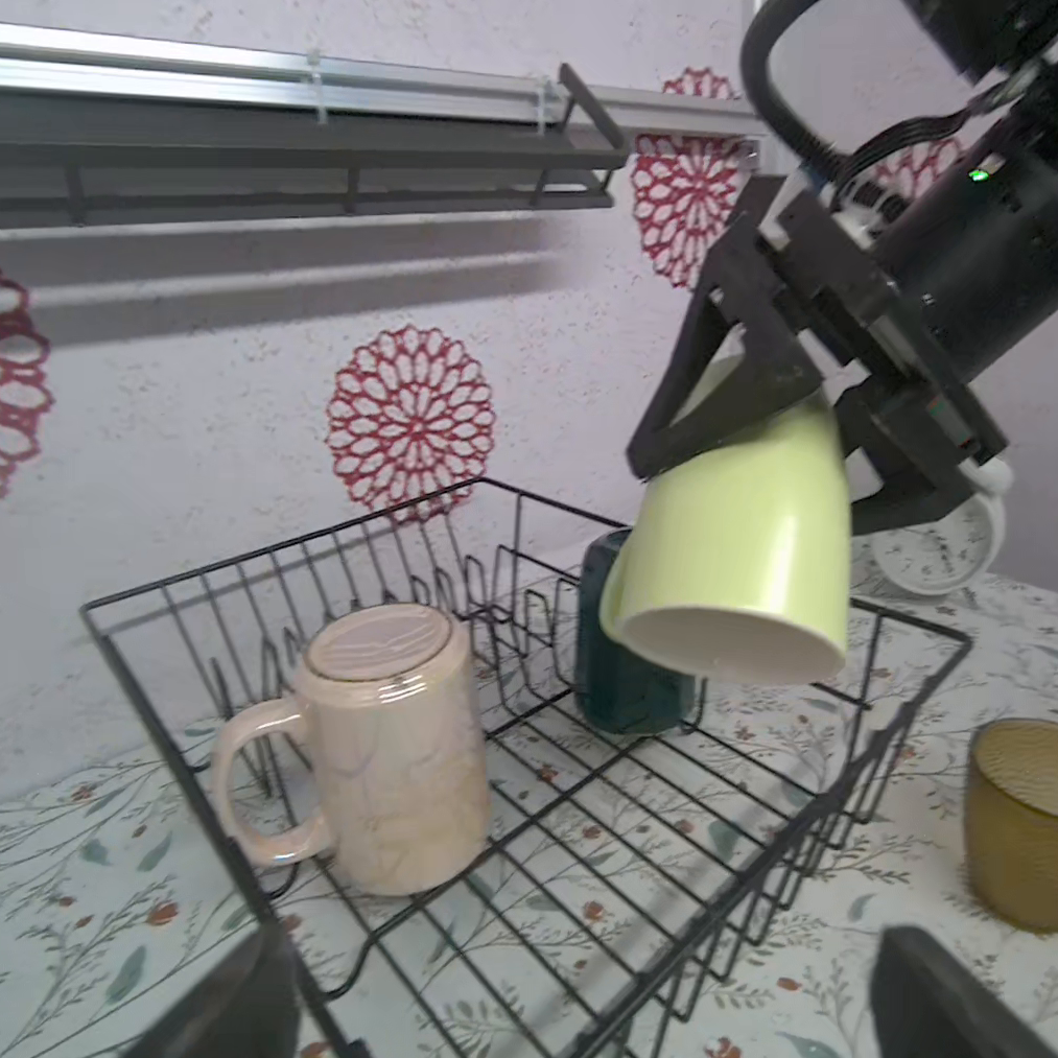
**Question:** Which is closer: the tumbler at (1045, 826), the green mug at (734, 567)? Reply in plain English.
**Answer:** Looking at the tumbler at (1045, 826) and the green mug at (734, 567), what sits nearer the lens is the green mug.

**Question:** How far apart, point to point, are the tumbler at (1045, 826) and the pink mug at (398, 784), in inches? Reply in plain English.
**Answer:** Going straight from the tumbler at (1045, 826) to the pink mug at (398, 784) covers 11.7 inches.

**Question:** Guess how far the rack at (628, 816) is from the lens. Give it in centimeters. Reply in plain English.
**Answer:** From where the picture was taken, the rack at (628, 816) is about 43.6 centimeters away.

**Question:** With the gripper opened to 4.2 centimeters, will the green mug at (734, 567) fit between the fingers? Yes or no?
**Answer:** no

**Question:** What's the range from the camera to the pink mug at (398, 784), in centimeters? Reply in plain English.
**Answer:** From the viewpoint of this photo, the pink mug at (398, 784) is 33.2 centimeters away.

